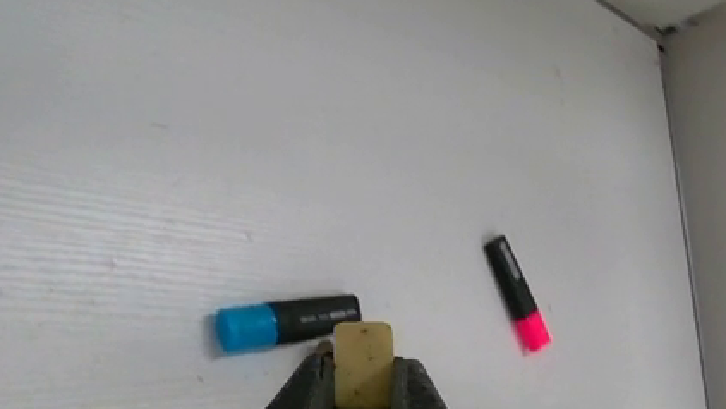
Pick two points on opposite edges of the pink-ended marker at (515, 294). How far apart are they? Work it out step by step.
True size ~ 10.4 cm
Opposite edges: (492, 241), (540, 350)
Size in the image = sqrt((540 - 492)**2 + (350 - 241)**2) = 119 px
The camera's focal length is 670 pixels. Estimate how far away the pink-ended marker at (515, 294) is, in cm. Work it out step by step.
Distance from the camera = focal length * true size / size in the image = 670 * 10.4 / 119 = 58.6 cm
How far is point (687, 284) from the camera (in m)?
0.850
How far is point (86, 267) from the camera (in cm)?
34.7
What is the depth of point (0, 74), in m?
0.332
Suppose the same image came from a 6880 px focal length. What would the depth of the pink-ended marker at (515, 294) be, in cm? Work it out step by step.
Distance from the camera = focal length * true size / size in the image = 6880 * 10.4 / 119 = 601.3 cm
